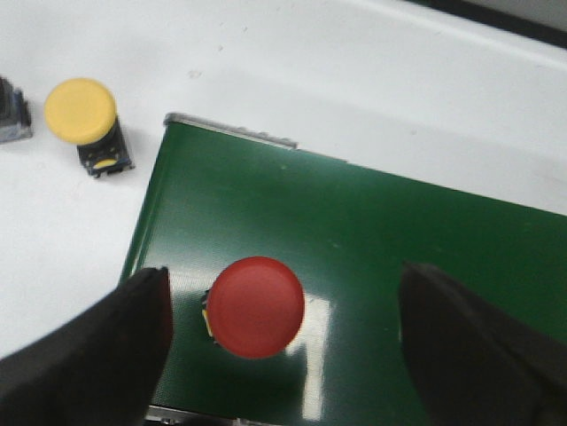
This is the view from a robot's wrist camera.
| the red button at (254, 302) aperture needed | 3.4 cm. |
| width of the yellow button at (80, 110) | 3.8 cm. |
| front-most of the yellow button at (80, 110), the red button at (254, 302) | The red button. |
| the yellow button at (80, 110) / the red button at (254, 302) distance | 16.5 cm. |
